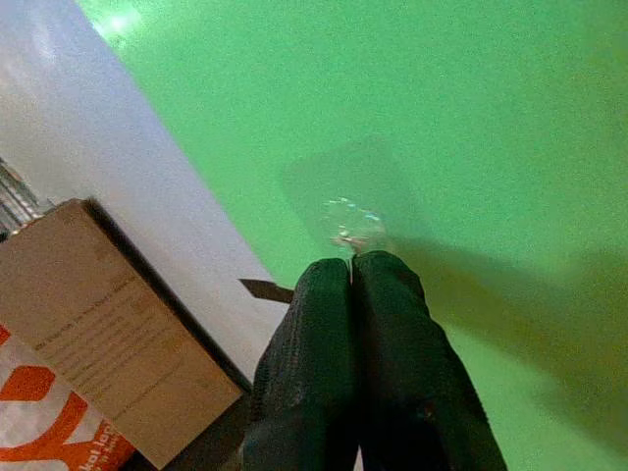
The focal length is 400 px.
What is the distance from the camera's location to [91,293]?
547mm

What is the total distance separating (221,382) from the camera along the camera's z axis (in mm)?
617

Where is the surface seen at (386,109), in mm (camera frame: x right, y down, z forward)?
(16, -26, 83)

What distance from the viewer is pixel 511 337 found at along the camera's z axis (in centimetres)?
9.7

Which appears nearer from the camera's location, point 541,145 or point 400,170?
point 541,145

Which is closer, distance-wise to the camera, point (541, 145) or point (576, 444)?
point (541, 145)

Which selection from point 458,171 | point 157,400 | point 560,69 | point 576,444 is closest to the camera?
point 560,69

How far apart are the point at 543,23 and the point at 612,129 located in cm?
1.9

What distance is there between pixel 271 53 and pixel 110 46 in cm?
11.8

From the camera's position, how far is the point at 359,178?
10.3cm

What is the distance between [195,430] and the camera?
0.60 meters

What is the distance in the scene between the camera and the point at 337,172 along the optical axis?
0.354ft

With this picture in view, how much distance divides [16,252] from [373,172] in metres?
0.58

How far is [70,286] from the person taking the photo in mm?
537

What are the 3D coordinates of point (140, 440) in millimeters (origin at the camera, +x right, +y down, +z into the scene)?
(-251, 304, 580)

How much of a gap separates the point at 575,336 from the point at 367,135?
63 mm

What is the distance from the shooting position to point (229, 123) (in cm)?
13.5
